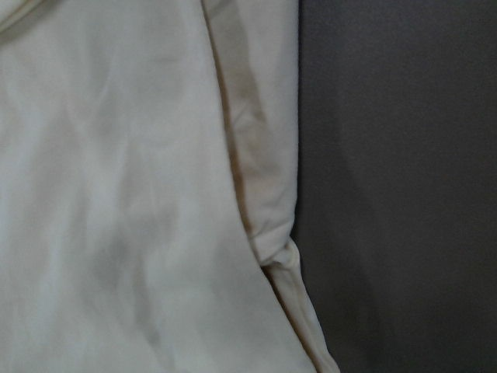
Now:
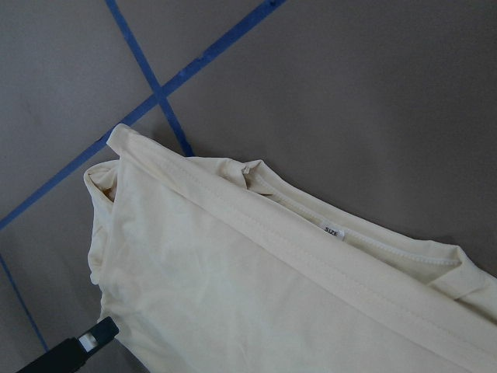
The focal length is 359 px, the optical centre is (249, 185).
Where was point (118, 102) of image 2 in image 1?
out of view
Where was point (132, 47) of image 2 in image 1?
out of view
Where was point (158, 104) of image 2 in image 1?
out of view
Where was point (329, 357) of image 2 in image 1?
out of view
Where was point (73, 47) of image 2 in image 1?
out of view
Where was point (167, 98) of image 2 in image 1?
out of view
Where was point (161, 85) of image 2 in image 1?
out of view
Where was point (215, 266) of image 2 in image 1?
out of view
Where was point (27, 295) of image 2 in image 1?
out of view
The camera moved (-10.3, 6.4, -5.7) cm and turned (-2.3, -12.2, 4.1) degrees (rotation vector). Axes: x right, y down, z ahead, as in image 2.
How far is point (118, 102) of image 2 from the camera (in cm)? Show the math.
In image 1: out of view, so can't triangulate
Depth ≈ 34.0 cm
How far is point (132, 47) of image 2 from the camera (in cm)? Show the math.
In image 1: out of view, so can't triangulate
Depth ≈ 31.9 cm
